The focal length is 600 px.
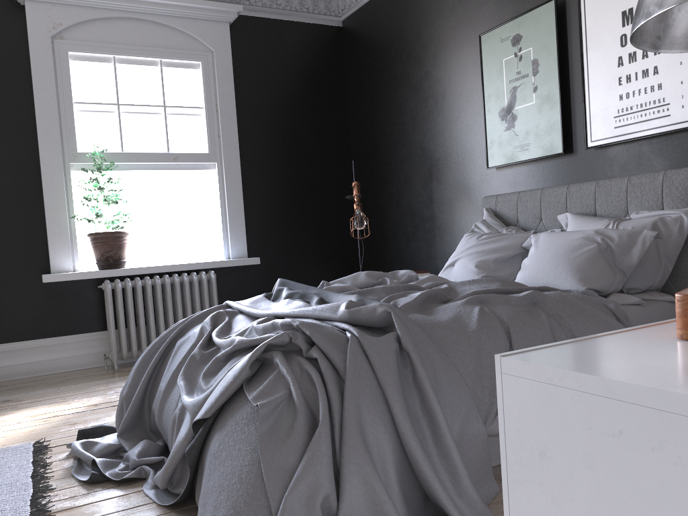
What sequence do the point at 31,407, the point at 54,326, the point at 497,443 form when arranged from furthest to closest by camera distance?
the point at 54,326 → the point at 31,407 → the point at 497,443

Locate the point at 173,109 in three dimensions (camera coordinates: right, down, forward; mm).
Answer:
(-1677, -1576, 5866)

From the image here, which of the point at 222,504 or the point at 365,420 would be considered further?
the point at 365,420

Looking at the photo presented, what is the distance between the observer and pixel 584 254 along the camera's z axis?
3300 mm

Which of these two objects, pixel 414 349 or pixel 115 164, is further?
pixel 115 164

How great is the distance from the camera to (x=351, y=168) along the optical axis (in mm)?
6908

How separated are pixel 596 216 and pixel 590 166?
408 millimetres

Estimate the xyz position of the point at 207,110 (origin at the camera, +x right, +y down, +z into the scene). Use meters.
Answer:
(-1.37, -1.61, 6.00)

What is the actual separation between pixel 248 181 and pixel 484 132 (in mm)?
2589

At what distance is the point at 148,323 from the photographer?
5.66m

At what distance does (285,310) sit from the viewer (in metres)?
2.72

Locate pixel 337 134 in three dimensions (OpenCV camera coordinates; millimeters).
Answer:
(-73, -1554, 6813)

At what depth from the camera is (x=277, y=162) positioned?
255 inches

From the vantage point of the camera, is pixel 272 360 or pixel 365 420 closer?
pixel 365 420

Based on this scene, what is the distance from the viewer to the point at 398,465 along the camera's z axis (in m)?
2.02

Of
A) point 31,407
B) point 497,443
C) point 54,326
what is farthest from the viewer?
point 54,326

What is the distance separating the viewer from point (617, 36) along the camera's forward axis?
3715mm

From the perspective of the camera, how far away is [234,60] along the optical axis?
6.24 meters

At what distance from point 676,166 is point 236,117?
162 inches

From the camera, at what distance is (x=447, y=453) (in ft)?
6.87

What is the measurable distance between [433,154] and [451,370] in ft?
11.7

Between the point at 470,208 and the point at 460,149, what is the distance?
53 cm

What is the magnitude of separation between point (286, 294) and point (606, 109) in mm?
2387
